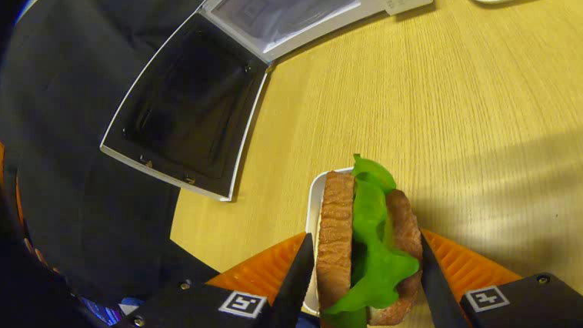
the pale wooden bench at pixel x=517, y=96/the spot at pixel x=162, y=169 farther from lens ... spot at pixel x=162, y=169
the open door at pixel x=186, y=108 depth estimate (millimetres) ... 381
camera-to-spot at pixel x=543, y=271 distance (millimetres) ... 99
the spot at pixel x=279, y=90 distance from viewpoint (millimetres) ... 471
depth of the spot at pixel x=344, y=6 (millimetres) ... 354
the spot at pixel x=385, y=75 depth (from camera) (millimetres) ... 289
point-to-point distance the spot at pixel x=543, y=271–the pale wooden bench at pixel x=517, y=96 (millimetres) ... 190
